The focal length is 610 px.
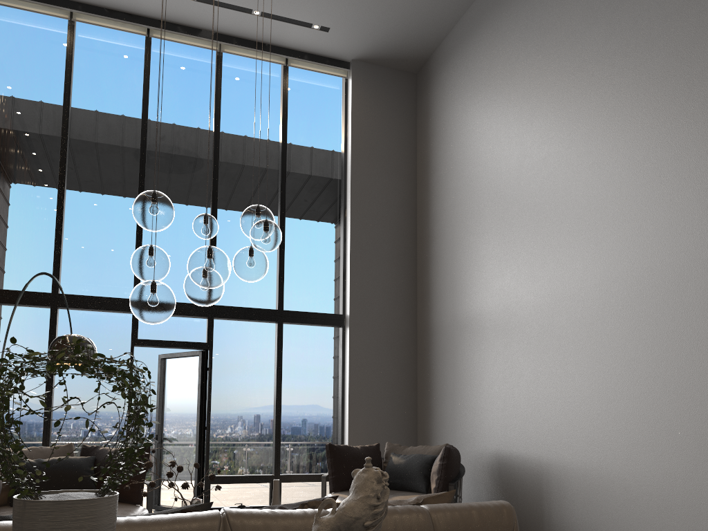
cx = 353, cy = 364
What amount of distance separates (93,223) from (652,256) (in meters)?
5.91

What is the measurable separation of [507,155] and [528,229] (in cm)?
94

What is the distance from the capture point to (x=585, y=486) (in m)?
4.91

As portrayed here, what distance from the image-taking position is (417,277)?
8.12 metres

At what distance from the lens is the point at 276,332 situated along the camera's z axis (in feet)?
25.1

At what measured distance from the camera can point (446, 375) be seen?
7.23m

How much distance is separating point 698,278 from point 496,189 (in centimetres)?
280

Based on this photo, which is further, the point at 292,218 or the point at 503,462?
the point at 292,218

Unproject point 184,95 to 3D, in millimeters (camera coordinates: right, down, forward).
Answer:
(-2114, -3363, 7568)

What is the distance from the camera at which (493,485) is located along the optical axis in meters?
6.18

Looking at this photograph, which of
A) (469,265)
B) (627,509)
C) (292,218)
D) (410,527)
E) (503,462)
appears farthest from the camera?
(292,218)

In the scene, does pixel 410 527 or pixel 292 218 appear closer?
pixel 410 527

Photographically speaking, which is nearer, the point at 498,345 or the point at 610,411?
the point at 610,411

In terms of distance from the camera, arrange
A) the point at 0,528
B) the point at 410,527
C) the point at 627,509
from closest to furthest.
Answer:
the point at 0,528
the point at 410,527
the point at 627,509

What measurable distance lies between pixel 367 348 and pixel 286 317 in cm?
110

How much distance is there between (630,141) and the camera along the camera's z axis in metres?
4.62

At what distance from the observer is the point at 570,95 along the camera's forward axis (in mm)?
5309

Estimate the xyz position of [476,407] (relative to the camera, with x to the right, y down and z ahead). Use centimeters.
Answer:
(132, 47, 656)

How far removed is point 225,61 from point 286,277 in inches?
114

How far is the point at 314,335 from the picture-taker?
7846 millimetres

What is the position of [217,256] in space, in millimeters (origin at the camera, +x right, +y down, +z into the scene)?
(-745, -588, 3300)

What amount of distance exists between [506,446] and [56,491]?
5.08 m

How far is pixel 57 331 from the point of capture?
679cm
